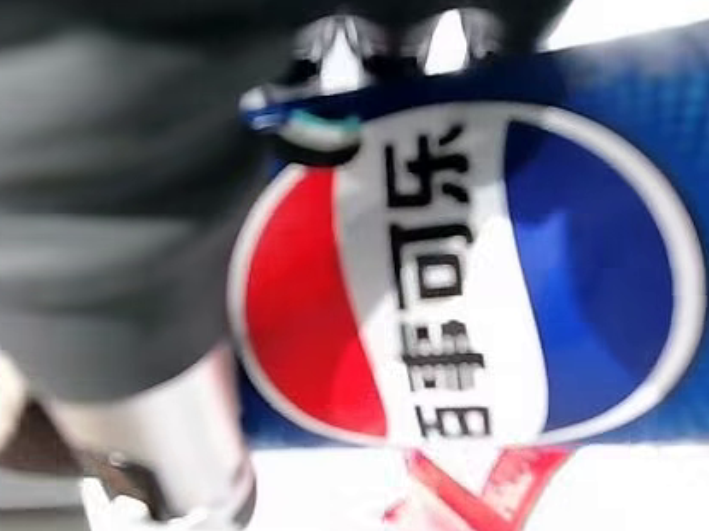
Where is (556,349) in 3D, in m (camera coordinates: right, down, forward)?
(0.031, 0.013, 0.087)

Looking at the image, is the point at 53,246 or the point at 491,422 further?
the point at 491,422

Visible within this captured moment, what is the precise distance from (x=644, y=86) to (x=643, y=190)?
0.016 m

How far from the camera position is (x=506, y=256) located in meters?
0.091

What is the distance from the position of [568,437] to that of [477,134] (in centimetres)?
5.7

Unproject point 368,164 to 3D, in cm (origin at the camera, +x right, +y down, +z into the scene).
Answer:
(0.2, -1.7, 9.5)

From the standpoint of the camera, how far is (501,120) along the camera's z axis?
3.62 inches

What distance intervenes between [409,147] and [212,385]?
2.01 inches

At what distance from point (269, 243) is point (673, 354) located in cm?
6.2

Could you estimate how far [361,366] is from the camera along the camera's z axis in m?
0.092

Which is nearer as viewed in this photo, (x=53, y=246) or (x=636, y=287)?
(x=53, y=246)

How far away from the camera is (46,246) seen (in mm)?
58

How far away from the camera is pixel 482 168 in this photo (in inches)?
3.64

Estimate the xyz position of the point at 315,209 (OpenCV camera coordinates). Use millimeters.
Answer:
(-7, -9, 92)

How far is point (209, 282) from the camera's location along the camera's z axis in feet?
0.228

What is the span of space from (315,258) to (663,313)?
52mm

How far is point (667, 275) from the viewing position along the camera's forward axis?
7.9cm

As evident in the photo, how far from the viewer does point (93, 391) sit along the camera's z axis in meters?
0.071

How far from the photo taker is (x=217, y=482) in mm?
86

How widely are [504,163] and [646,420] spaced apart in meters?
0.049
